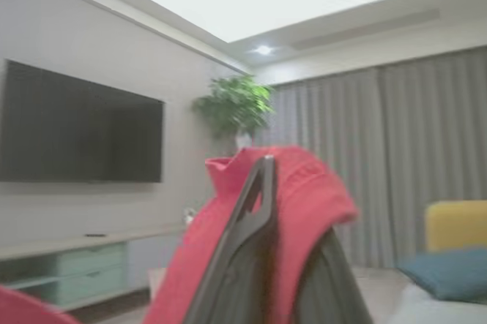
Query: To move the low cabinet seen at (63, 266) away from the middle of the image, do I slide it left or right?
Result: left
Query: Does the left side of the frame lie nearer to the flat television than the right side does?
Result: yes
